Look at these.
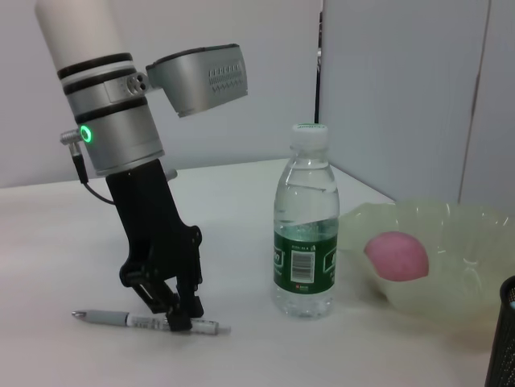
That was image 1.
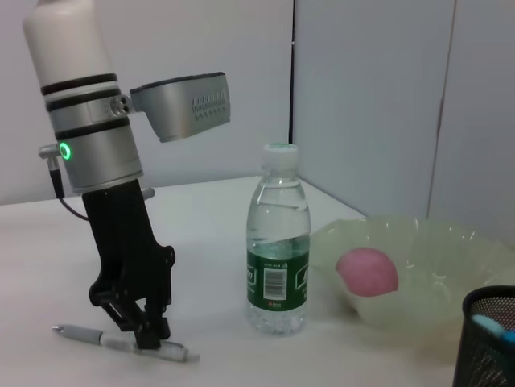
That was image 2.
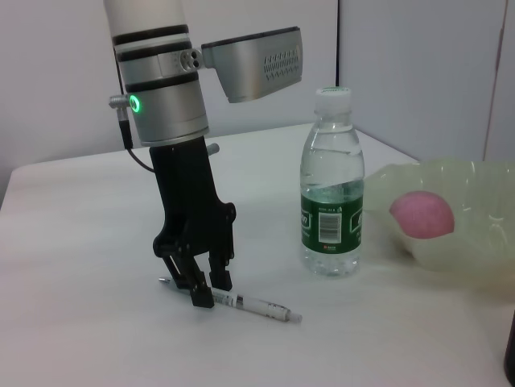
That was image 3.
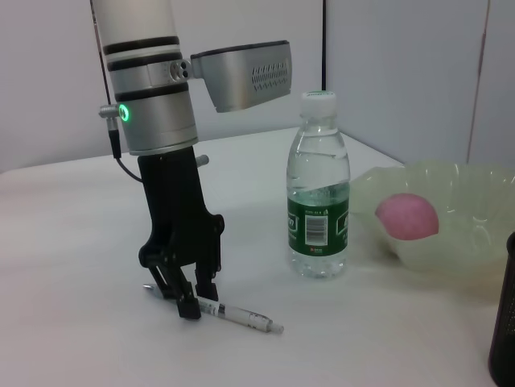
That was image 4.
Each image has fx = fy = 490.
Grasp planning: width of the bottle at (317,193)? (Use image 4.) around 5.8 centimetres
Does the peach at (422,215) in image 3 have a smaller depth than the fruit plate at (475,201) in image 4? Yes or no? yes
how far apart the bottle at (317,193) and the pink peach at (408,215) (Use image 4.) around 11.0 centimetres
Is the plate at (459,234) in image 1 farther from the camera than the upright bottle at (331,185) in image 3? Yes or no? yes
